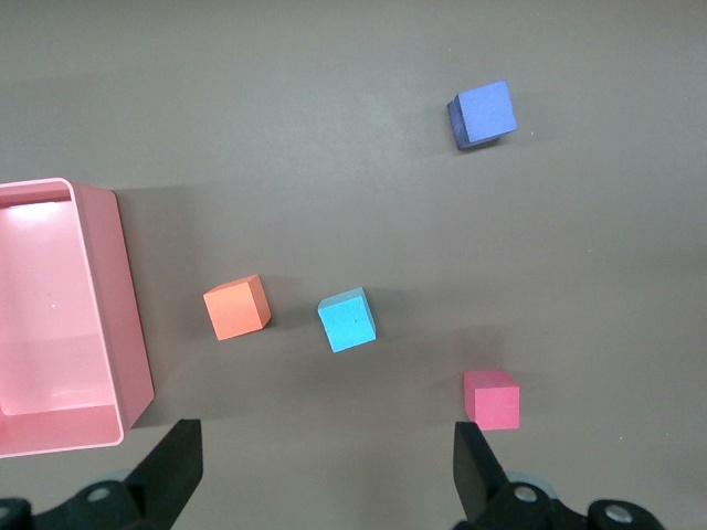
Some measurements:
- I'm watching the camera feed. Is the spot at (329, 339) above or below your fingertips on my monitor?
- Above.
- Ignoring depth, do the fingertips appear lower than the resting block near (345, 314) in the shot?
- Yes.
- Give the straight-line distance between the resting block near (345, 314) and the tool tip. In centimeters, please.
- 35.9 cm.
